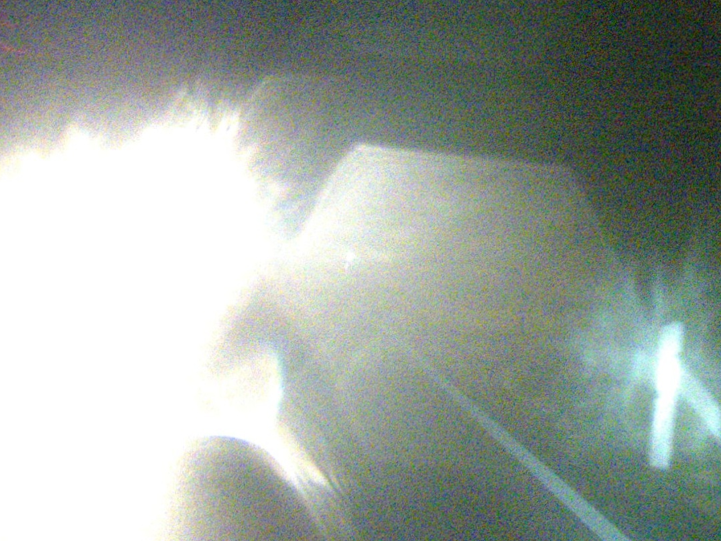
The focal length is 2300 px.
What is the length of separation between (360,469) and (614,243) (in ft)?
85.8

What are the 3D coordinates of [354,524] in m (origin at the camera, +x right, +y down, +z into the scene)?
(-0.03, 1.26, 11.47)

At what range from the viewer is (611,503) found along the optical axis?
482 inches

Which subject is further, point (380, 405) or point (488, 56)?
point (488, 56)

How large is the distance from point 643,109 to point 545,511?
101ft

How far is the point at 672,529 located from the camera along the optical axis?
11232 millimetres

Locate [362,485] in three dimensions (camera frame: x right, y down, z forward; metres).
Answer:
(0.01, 1.21, 13.00)

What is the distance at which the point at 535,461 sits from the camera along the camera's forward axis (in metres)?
14.3

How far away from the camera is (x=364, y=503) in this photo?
12209mm

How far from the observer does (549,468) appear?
14.0 meters

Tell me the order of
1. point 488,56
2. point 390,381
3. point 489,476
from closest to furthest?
point 489,476
point 390,381
point 488,56

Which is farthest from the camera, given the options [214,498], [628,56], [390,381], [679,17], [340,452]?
[628,56]

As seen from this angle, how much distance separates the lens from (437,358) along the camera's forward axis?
25.2m

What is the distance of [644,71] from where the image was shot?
40.9m

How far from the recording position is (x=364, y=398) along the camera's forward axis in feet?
62.6

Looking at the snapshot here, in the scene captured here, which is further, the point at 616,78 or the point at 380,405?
the point at 616,78

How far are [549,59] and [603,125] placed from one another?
3923mm

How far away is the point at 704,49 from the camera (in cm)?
4057

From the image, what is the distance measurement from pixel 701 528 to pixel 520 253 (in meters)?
38.9

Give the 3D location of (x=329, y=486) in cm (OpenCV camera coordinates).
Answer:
(-17, 120, 1293)

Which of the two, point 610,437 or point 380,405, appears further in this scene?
point 380,405

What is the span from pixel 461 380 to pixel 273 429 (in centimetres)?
533

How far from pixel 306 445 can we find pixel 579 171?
3503 centimetres
